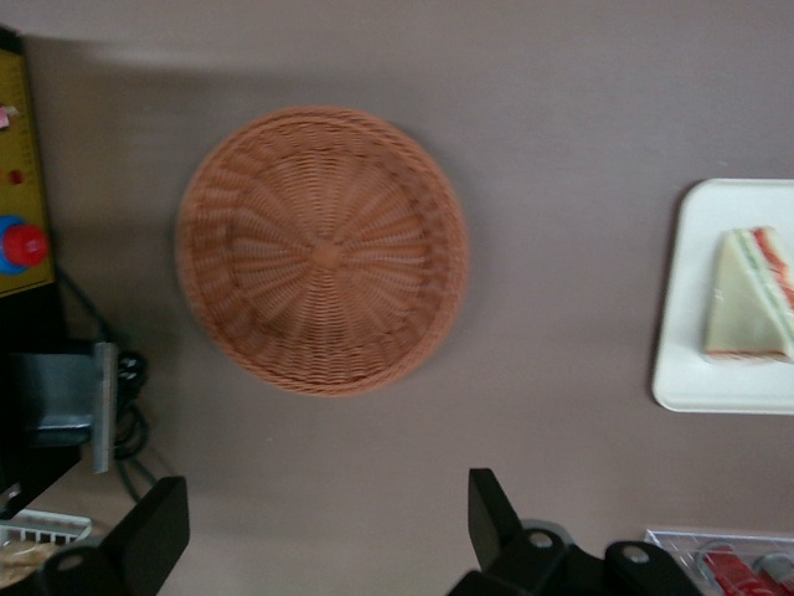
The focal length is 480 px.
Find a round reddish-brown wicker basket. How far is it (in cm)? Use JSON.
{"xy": [324, 248], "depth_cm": 52.2}
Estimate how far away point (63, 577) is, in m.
0.093
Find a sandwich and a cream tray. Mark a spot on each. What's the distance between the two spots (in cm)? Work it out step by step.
Sandwich: at (751, 298), depth: about 53.4 cm
Cream tray: at (696, 373), depth: about 56.0 cm
Gap across the image: about 9.8 cm
Depth gap = 56.0 - 53.4 = 2.6 cm
Total distance = sqrt(gap across the image^2 + depth gap^2) = sqrt(9.8^2 + 2.6^2) = 10.1 cm
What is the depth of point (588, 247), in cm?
52.9
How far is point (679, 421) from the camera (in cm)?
58.0
